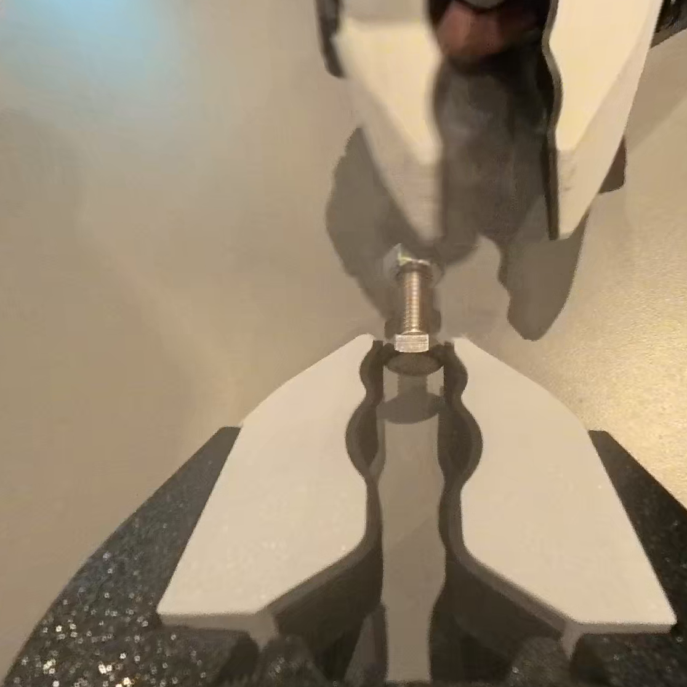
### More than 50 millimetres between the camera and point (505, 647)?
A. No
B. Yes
B.

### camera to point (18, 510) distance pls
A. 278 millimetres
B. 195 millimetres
B.

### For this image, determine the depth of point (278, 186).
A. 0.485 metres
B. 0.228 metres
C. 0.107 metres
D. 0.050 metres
B.

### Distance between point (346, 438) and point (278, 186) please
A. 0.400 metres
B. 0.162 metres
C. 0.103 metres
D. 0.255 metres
B.

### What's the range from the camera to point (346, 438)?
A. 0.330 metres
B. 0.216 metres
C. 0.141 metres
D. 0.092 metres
D.

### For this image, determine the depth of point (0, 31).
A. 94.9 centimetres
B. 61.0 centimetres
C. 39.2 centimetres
C.

